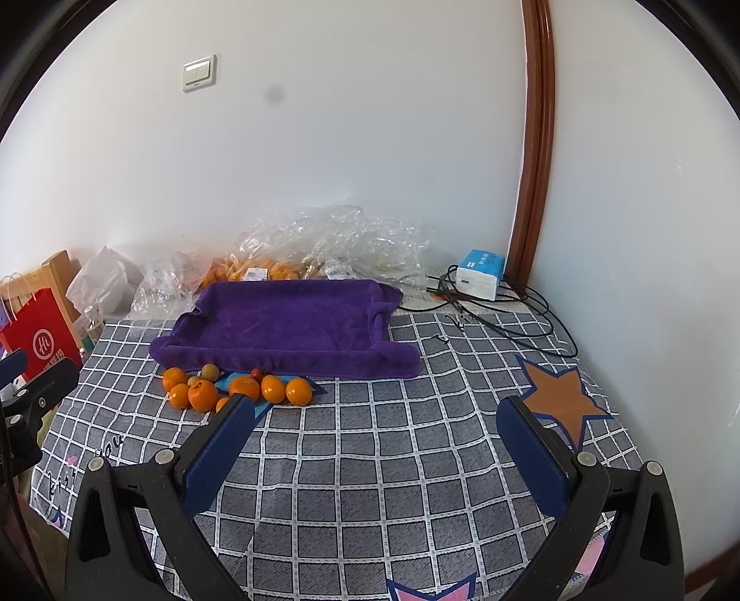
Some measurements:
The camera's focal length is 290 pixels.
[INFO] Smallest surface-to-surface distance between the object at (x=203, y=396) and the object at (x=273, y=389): 5.7 cm
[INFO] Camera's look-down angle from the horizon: 31°
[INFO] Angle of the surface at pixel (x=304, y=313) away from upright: 90°
